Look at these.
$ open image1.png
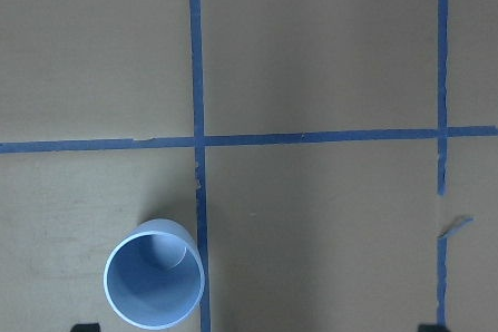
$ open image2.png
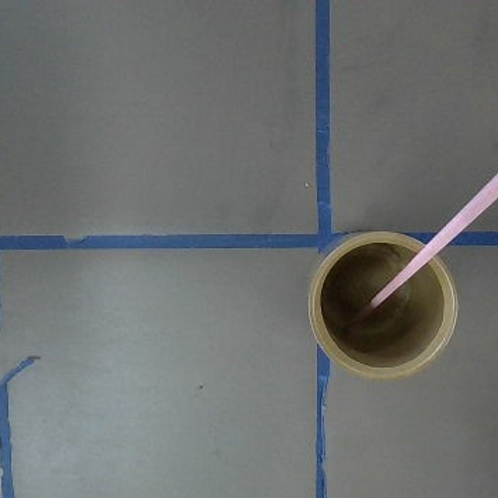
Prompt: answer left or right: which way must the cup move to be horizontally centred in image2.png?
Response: left

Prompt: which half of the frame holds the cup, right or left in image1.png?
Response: left

